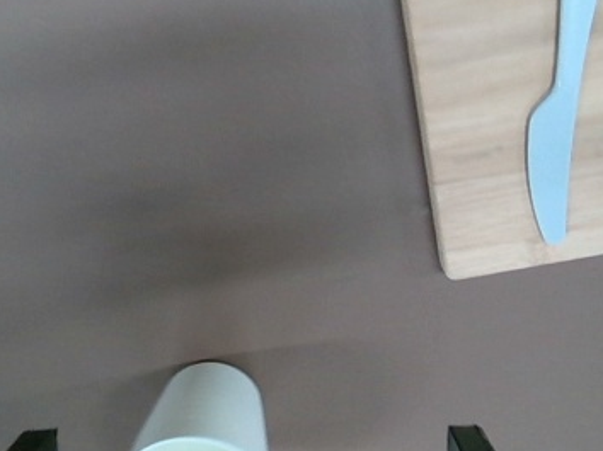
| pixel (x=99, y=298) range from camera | 368 millimeters |
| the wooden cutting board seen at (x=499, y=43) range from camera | 310 millimeters |
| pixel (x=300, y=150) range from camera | 340 millimeters |
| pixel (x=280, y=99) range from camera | 331 millimeters |
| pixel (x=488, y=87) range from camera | 317 millimeters |
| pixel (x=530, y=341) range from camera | 379 millimeters |
